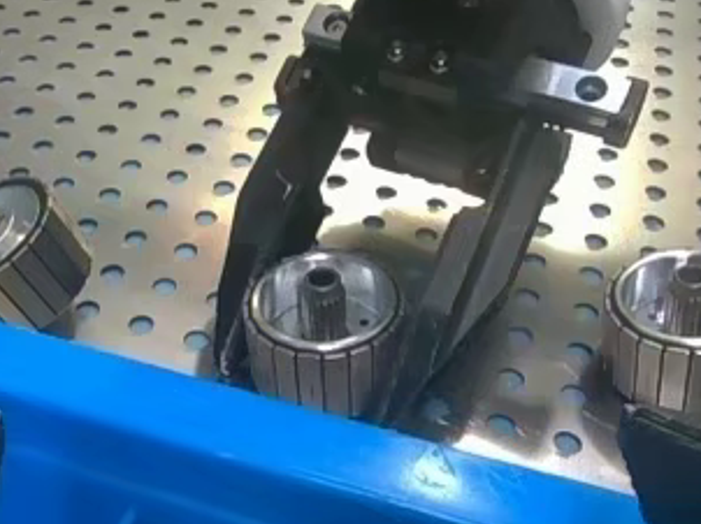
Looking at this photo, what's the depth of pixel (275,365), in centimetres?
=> 19.8 centimetres
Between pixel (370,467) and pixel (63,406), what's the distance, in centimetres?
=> 4.5 centimetres
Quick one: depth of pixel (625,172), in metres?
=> 0.303 metres
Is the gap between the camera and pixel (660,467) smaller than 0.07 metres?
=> No
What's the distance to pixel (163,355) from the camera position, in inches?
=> 8.4 inches
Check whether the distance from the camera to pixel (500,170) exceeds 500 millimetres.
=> No
